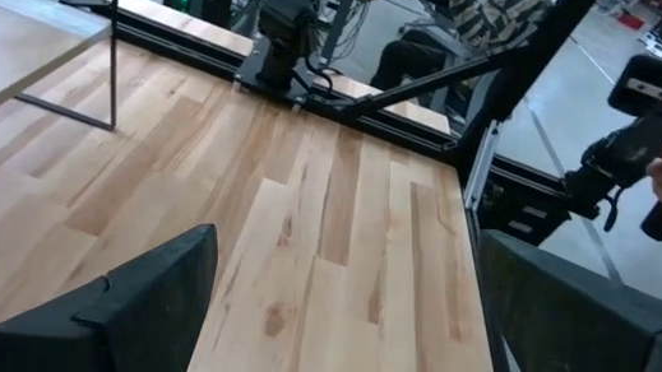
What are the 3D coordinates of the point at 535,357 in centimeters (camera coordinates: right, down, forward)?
(4.2, 3.5, 8.6)

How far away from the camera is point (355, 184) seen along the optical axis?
62.5 centimetres

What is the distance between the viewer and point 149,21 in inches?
28.33

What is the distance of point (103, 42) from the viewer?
0.659 metres

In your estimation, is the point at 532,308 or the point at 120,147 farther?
the point at 120,147

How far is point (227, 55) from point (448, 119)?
474 millimetres

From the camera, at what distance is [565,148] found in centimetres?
292.7

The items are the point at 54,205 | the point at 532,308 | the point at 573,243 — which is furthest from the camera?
the point at 573,243

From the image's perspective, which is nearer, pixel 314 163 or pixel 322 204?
pixel 322 204

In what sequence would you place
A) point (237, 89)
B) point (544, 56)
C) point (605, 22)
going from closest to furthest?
point (544, 56), point (237, 89), point (605, 22)

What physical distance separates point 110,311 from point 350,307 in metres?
0.420

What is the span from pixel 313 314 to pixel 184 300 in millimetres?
371

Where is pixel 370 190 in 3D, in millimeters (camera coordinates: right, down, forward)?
(58, 6, 625)

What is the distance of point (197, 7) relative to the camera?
1.672 m

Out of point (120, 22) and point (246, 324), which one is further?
point (120, 22)

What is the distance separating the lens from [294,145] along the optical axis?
2.093 feet

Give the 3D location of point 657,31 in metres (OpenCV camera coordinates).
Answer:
(3.310, -1.575, 4.247)

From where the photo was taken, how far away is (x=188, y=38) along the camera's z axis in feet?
2.378

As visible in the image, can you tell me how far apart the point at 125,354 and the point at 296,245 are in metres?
0.436

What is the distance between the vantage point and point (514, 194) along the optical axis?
0.779 meters

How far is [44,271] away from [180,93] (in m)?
0.348

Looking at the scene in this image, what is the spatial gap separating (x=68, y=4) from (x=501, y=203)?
74.4cm

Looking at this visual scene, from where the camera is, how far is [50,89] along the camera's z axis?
1.762 feet
